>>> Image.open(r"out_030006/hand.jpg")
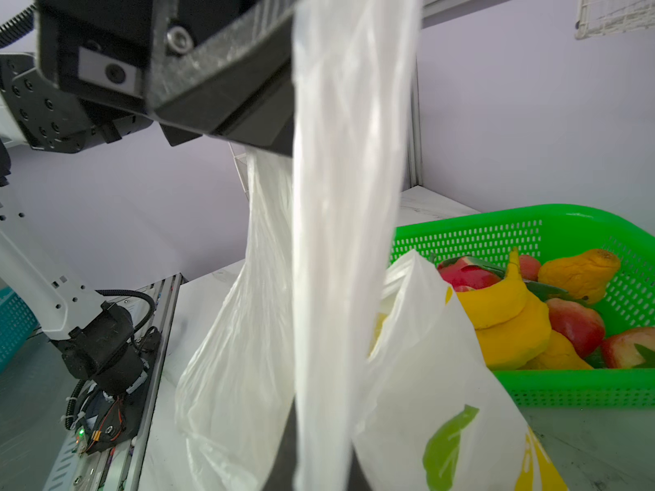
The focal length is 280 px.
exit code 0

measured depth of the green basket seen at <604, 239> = 37 cm
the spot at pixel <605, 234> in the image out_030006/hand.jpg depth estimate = 37 cm
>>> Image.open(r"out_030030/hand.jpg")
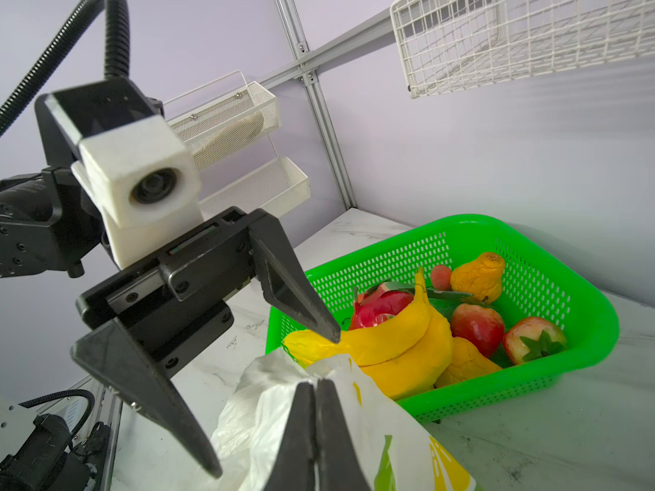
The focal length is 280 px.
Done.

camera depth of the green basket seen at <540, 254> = 35 cm
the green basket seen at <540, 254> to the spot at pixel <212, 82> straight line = 67 cm
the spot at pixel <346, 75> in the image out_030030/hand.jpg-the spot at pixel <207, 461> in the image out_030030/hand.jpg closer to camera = The spot at pixel <207, 461> in the image out_030030/hand.jpg
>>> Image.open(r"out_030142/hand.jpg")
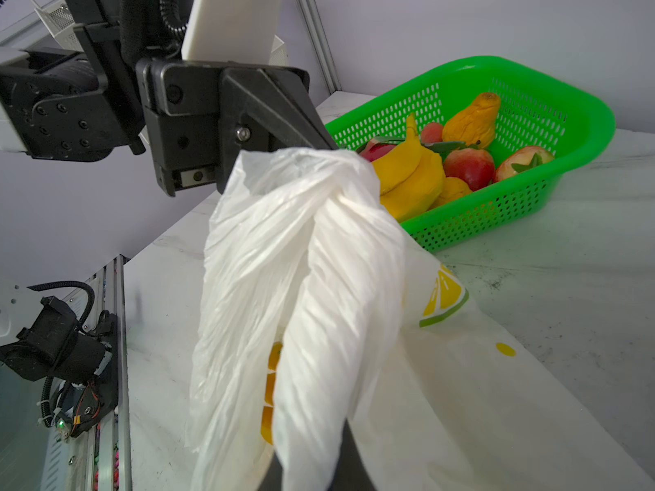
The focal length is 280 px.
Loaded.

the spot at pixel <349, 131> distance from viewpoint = 45 cm
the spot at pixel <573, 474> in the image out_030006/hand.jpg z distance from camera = 27 cm
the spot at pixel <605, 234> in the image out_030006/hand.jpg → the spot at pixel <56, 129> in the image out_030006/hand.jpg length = 58 cm
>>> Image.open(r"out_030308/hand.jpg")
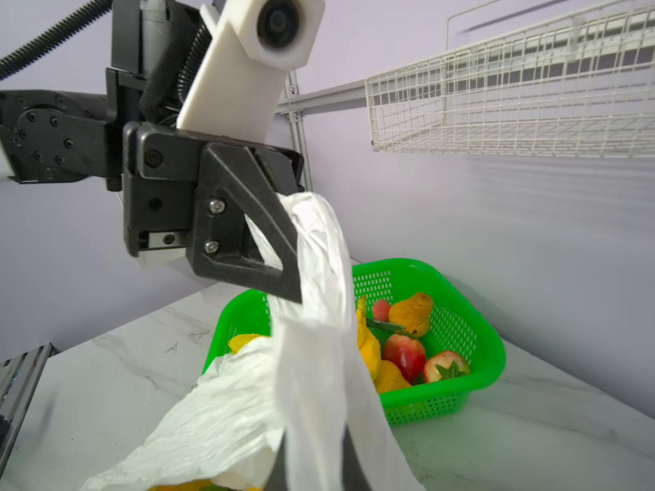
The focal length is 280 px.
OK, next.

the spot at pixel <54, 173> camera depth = 18 cm
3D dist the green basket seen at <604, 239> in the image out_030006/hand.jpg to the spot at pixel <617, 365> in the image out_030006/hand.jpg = 16 cm
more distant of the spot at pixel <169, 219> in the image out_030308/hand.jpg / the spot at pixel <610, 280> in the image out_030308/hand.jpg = The spot at pixel <610, 280> in the image out_030308/hand.jpg
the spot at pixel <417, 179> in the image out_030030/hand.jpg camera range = 60 cm
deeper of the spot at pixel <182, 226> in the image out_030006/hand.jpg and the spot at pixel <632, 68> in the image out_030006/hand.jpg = The spot at pixel <182, 226> in the image out_030006/hand.jpg
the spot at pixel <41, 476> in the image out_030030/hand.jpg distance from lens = 35 cm
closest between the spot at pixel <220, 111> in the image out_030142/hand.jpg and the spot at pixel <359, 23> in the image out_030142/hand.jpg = The spot at pixel <220, 111> in the image out_030142/hand.jpg
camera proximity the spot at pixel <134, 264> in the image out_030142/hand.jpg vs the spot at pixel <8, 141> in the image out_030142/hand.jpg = The spot at pixel <8, 141> in the image out_030142/hand.jpg
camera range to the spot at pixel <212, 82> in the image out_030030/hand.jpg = 60 cm
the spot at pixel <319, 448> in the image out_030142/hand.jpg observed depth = 7 cm
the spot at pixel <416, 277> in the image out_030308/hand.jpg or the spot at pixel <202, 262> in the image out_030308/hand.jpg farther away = The spot at pixel <416, 277> in the image out_030308/hand.jpg
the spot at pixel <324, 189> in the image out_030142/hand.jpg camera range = 7 cm
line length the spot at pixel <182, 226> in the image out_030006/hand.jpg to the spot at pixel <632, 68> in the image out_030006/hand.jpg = 83 cm
